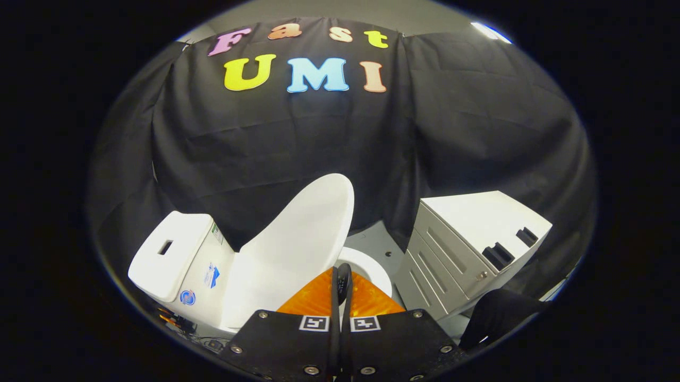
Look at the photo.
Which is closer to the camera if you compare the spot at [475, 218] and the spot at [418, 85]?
spot at [475, 218]
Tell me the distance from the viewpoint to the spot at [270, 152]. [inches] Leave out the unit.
35.7
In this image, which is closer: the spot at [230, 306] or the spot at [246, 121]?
spot at [230, 306]
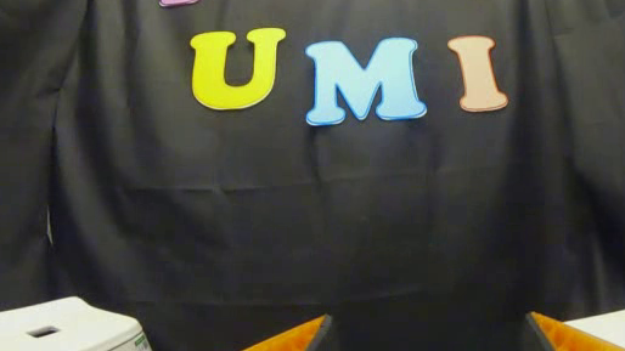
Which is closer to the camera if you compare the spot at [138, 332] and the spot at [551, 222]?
spot at [138, 332]
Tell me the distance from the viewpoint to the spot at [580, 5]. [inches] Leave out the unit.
40.3
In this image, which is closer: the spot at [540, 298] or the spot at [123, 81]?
spot at [540, 298]
